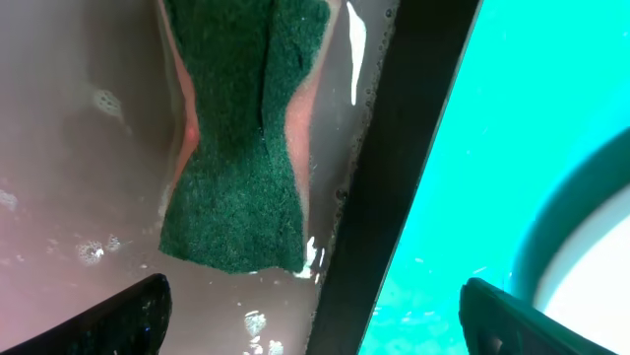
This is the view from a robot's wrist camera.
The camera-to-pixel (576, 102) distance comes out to thirteen centimetres.
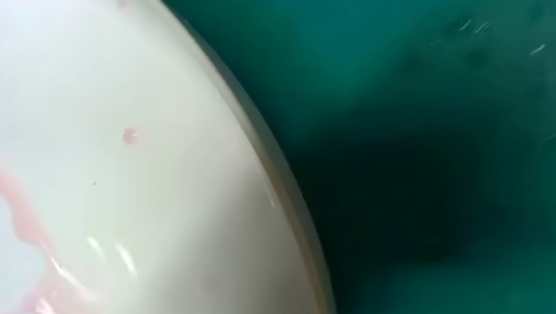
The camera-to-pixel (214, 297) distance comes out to eleven centimetres.
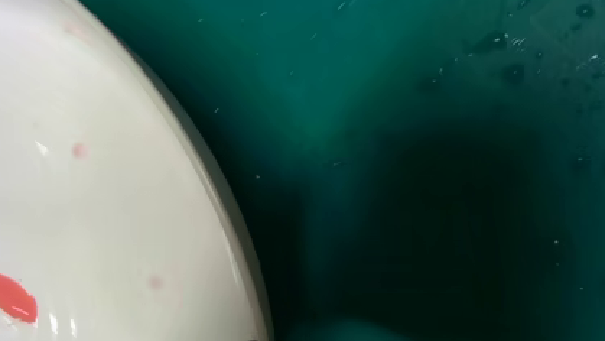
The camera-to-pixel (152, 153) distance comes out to ten centimetres.
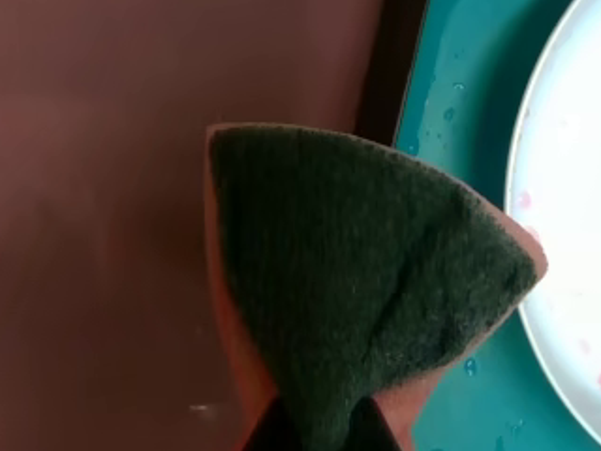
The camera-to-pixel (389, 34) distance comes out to nineteen centimetres.
